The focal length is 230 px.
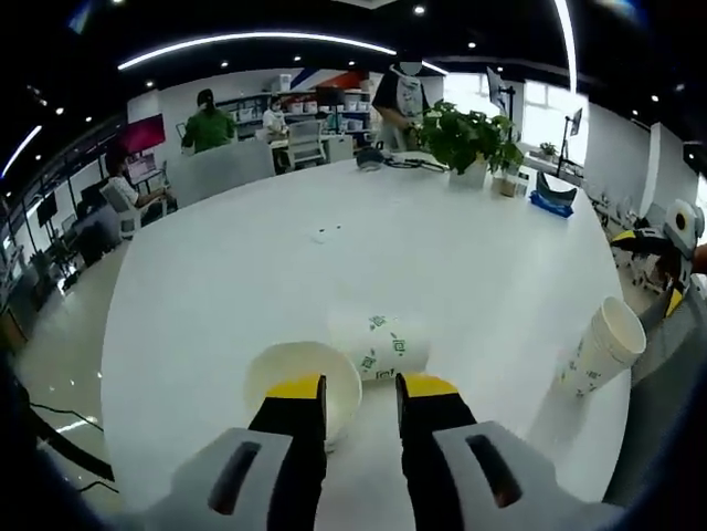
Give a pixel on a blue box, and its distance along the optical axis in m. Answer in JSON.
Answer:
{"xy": [552, 202], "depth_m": 0.569}

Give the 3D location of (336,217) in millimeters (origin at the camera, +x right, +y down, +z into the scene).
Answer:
(-50, -107, 516)

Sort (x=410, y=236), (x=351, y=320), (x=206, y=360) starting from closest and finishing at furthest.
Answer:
(x=351, y=320)
(x=206, y=360)
(x=410, y=236)

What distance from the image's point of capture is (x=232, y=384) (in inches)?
7.74

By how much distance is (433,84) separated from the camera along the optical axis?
4610mm

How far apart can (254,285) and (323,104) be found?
153.65 inches

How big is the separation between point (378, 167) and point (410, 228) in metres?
0.547

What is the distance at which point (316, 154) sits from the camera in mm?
2728

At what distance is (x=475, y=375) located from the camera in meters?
0.199

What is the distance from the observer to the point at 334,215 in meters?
0.530

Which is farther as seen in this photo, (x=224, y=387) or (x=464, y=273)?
(x=464, y=273)

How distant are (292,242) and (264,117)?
3.915 metres

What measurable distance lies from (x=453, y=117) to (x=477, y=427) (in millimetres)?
776

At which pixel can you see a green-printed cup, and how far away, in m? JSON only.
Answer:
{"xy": [380, 343], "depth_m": 0.174}

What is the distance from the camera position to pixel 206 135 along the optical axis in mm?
1488

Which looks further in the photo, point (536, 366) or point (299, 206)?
point (299, 206)

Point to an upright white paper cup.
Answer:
(289, 374)

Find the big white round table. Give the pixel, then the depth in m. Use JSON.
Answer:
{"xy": [330, 243], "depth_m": 0.420}

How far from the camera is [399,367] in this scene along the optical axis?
0.175 metres

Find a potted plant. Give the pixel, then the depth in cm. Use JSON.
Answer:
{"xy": [473, 138], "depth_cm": 56.7}

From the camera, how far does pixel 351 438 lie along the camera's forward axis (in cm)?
15.8

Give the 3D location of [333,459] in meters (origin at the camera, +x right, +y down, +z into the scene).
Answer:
(-0.021, 0.159, 0.142)
